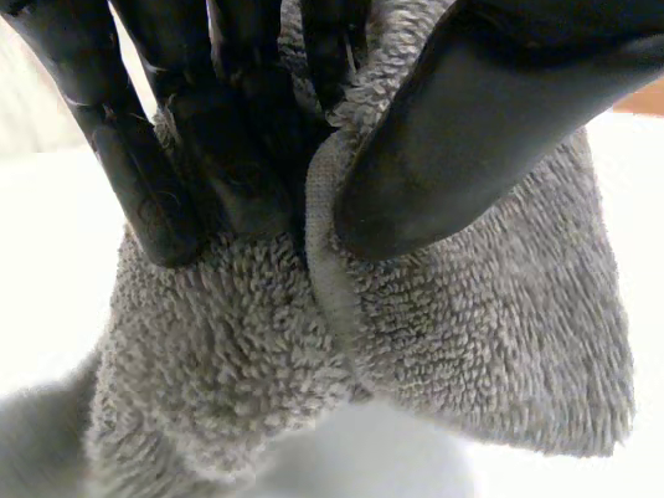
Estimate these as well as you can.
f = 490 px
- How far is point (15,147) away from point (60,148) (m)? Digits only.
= 0.05
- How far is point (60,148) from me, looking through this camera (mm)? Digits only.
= 619
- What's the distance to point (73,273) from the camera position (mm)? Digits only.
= 330
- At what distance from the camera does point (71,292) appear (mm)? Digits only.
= 308
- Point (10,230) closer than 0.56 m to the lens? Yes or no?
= Yes.
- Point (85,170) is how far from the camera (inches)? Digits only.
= 21
